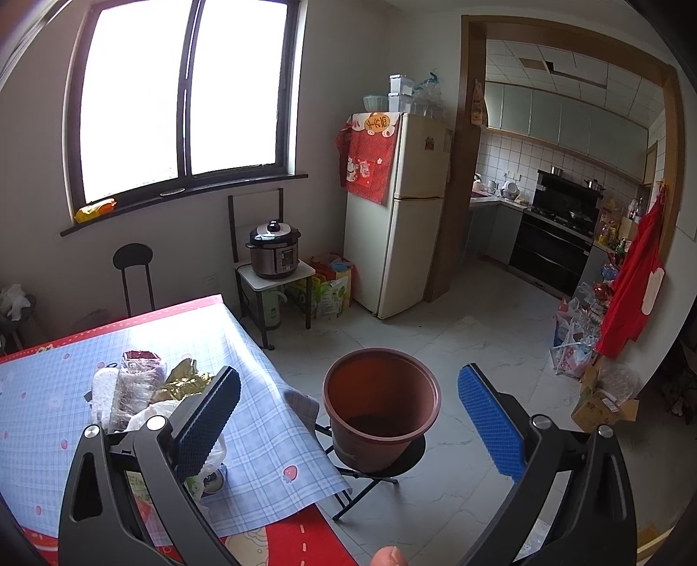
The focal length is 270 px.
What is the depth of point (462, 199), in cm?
178.5
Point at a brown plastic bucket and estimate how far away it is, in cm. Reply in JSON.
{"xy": [381, 395], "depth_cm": 67.5}
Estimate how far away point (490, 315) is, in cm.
201.8
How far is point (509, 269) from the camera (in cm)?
277.6
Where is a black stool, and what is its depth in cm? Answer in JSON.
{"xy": [414, 450], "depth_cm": 65.6}
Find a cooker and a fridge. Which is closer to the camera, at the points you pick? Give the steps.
Cooker: at (272, 244), depth ≈ 130.7 cm
Fridge: at (388, 238), depth ≈ 158.1 cm
Depths: 130.7 < 158.1
Answer: cooker
